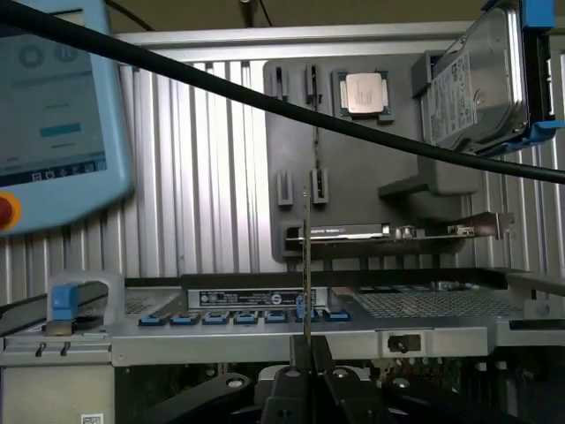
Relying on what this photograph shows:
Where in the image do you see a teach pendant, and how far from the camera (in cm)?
[54,115], 34.0 cm

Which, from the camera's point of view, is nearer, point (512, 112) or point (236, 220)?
point (512, 112)

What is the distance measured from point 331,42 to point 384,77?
0.249ft

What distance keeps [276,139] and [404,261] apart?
192 millimetres

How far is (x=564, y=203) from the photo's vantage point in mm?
383

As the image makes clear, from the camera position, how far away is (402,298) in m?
0.30

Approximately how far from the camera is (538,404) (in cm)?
32.0

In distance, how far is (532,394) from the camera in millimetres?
326

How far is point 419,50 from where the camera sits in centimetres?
38.7

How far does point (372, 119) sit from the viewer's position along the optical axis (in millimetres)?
374

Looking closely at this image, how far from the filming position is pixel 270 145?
374 millimetres

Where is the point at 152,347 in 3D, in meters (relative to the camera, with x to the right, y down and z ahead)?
(-0.076, 0.077, 0.201)

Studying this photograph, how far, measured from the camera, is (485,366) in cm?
33.9

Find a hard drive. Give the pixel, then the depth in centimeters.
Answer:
(480, 79), 26.3 centimeters

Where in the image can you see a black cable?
(264, 99)

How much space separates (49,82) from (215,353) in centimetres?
31.8

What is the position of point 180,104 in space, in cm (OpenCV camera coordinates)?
(-11.1, -12.2, 37.9)

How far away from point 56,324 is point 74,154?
194 millimetres

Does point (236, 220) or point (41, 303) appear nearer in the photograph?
point (41, 303)

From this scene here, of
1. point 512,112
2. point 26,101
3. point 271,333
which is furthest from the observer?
point 26,101
